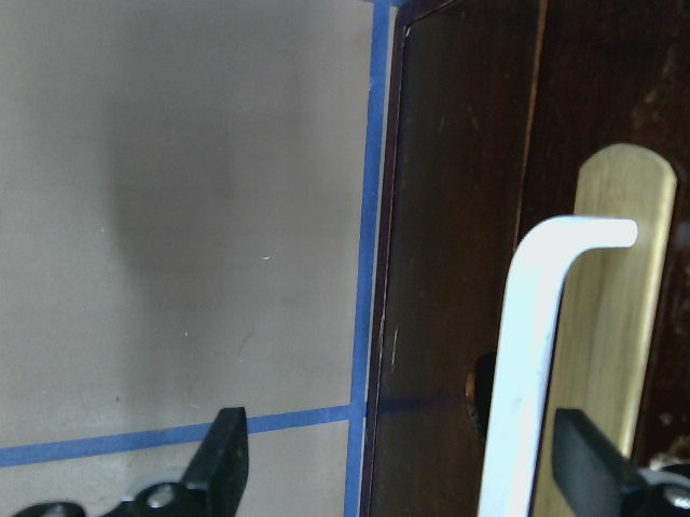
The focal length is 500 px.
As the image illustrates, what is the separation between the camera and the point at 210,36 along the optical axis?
25.4 cm

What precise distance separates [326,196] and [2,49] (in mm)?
167

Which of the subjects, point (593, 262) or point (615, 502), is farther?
point (593, 262)

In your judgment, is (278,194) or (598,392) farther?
(278,194)

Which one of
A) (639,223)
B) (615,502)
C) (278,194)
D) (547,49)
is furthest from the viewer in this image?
(278,194)

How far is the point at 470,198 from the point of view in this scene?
0.721 ft

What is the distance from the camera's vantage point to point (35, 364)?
0.256 m

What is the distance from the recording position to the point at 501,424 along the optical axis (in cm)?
14.8

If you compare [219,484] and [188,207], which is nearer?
[219,484]

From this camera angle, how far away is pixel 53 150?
0.242 m

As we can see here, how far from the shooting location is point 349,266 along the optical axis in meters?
0.302

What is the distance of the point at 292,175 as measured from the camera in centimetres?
28.2

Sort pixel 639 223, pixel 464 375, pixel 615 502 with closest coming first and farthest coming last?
1. pixel 615 502
2. pixel 639 223
3. pixel 464 375

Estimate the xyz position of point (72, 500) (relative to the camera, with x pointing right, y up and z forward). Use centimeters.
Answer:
(-15.3, -13.3, 27.4)

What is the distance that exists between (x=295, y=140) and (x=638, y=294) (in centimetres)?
19.3

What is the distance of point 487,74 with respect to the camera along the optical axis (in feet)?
0.679

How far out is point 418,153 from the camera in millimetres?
255

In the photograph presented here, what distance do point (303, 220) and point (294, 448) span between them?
0.473 feet

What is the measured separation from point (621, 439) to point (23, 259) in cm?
26.5

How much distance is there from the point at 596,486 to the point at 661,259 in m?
0.064

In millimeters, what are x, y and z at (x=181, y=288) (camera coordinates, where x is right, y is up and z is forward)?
(-93, -17, 274)

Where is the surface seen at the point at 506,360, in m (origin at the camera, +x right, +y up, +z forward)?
(0.044, -0.030, 0.145)

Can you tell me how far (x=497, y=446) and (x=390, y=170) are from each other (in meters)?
0.170
